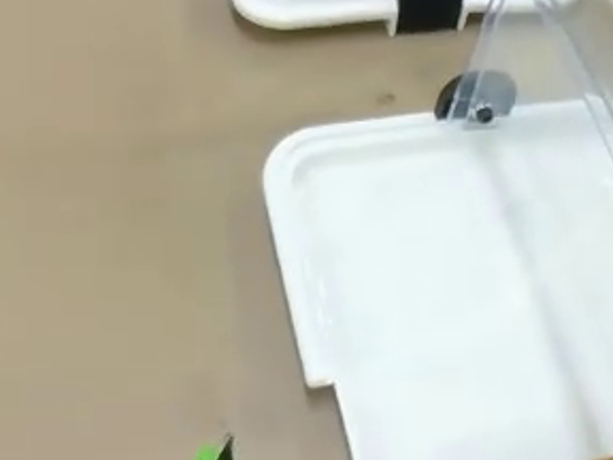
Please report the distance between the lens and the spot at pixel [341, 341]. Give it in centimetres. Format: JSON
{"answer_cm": 46.2}
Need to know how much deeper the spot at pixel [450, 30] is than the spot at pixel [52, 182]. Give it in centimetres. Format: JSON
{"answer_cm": 8.6}
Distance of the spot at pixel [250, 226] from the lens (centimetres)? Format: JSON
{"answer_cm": 51.2}
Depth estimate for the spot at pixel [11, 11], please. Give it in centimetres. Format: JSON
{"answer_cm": 61.7}
